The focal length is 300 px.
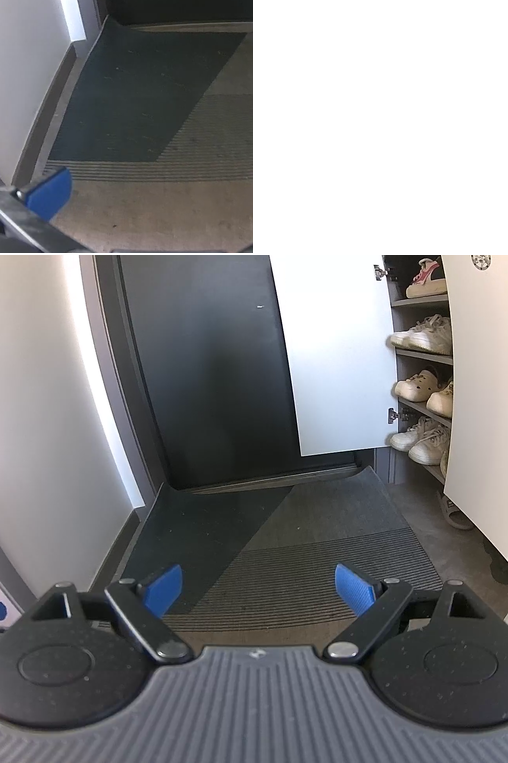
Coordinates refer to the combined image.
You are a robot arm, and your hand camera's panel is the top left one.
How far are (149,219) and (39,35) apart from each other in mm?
590

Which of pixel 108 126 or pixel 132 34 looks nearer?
pixel 108 126

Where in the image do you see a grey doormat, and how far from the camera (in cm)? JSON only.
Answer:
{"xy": [213, 107], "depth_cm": 85.2}

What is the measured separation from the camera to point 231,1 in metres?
1.100

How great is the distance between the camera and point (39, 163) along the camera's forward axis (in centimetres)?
78.9

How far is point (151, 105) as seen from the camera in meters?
0.894

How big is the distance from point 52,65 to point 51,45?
65mm

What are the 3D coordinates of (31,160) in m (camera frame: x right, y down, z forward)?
(-0.249, 0.090, 0.755)

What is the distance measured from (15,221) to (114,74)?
98.6cm

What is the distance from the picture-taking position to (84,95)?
98.8 cm

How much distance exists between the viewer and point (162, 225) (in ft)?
2.020

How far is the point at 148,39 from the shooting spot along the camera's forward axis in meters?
1.194

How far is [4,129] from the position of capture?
2.093 ft

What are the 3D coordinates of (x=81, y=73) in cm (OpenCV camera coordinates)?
(-16.8, -19.1, 108.9)

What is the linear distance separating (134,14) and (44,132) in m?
0.669

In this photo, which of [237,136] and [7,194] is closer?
[7,194]

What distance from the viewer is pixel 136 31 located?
126.8 centimetres

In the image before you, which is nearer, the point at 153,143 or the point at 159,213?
the point at 159,213
